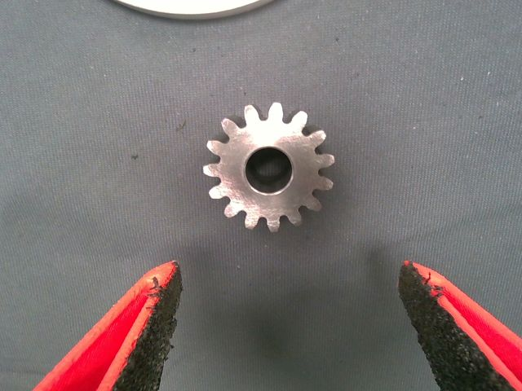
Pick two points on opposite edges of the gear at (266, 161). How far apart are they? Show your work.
Real size ≈ 3.6 cm
Opposite edges: (251, 106), (282, 215)
Size in the image = √((282 − 251)² + (215 − 106)²) = 113 px
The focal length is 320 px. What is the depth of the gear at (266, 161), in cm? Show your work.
Depth = focal length × real size / size in the image = 320 × 3.6 / 113 = 10.2 cm
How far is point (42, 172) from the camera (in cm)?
12.4
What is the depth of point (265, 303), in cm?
14.1
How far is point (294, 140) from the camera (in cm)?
9.8
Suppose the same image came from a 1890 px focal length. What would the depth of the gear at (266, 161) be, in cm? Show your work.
Depth = focal length × real size / size in the image = 1890 × 3.6 / 113 = 60.2 cm
